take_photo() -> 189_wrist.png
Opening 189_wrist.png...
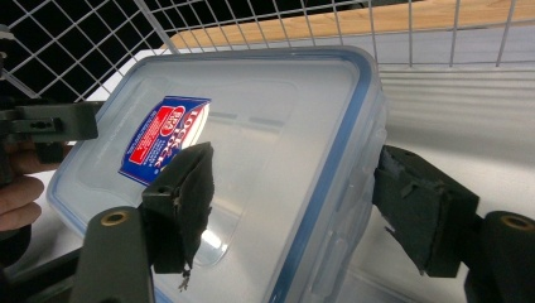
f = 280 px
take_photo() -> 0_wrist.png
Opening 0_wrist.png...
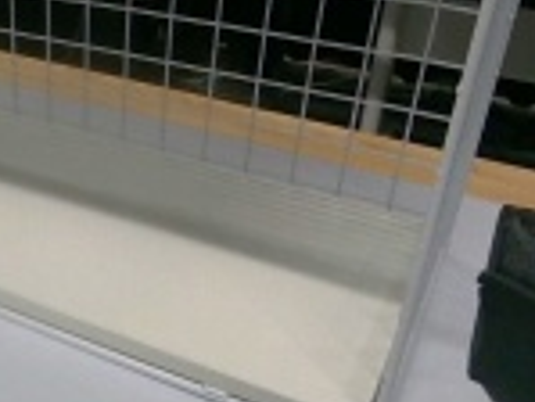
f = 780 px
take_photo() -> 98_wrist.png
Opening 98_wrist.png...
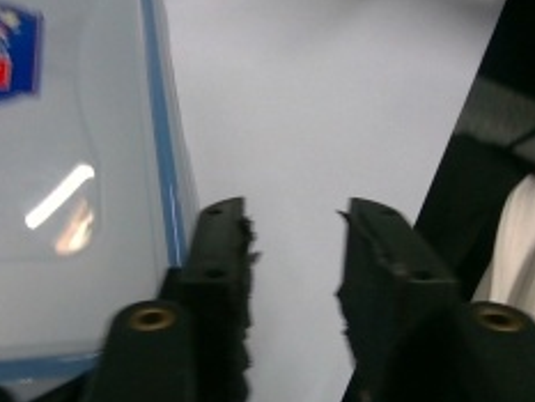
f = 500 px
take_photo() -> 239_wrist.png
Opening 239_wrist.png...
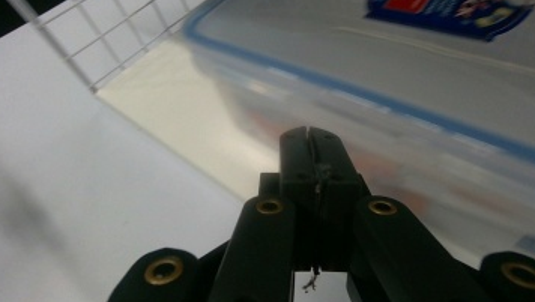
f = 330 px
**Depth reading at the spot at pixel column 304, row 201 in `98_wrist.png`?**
229mm.

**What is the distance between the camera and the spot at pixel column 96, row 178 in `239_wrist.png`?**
I'd estimate 217mm.

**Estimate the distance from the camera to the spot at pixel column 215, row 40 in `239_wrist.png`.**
Roughly 138mm from the viewpoint.

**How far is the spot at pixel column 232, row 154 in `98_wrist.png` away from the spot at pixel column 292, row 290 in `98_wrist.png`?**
78mm or so.

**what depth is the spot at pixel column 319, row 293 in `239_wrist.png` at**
About 145mm from the camera.

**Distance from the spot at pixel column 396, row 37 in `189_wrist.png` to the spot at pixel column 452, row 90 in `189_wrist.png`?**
About 103mm, straight-line.

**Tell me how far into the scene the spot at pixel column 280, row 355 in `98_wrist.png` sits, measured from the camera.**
It's about 175mm away.

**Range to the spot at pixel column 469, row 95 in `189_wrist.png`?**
172mm from the camera.

